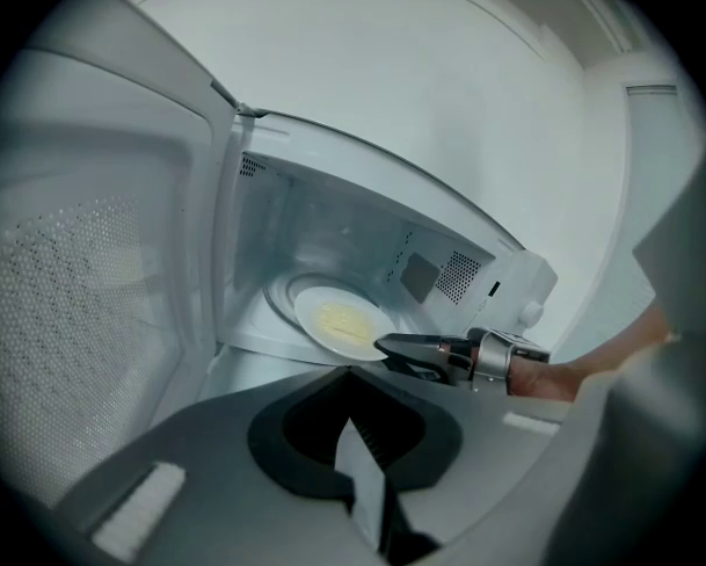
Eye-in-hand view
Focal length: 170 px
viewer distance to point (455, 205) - 14.0 centimetres.
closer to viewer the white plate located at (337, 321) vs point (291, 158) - Point (291, 158).
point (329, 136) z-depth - 10.5 centimetres.
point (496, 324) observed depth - 21.0 centimetres.
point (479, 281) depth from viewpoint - 19.6 centimetres.
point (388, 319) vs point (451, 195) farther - Point (388, 319).
